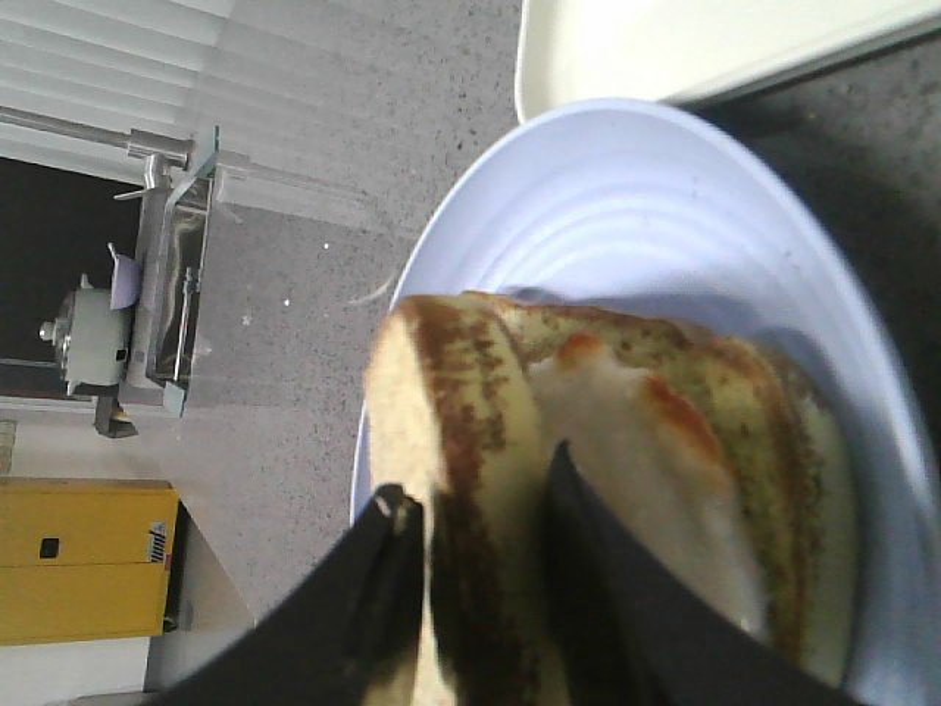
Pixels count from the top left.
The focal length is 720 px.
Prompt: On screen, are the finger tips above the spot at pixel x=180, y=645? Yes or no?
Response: Yes

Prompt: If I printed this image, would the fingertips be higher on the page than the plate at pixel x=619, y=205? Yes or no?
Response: No

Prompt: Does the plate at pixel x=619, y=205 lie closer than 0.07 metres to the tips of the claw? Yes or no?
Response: No

